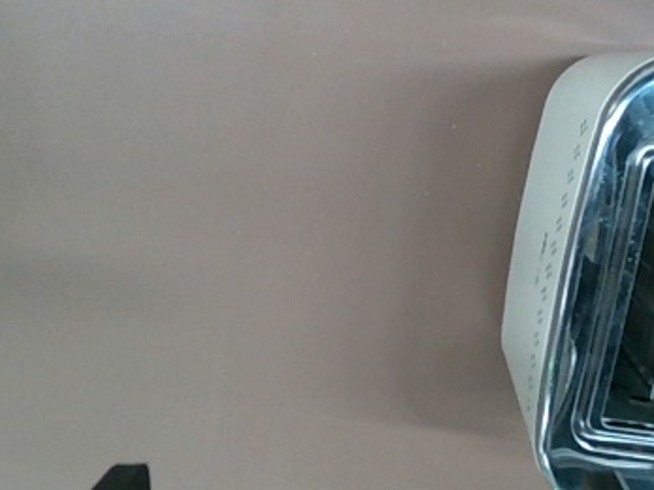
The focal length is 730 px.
Input: What's the camera's distance to pixel (74,0)? No need to be exact.
Output: I'd estimate 52 cm.
Input: What depth would a depth sensor at the camera report for pixel (42,204)? No need to be exact.
Output: Pixel (42,204) sits about 56 cm away.
Input: Pixel (349,462) or pixel (445,12), which one's closer?
Output: Should be pixel (445,12).
Input: camera distance: pixel (228,253) less than pixel (609,276)? (yes/no)
Output: no
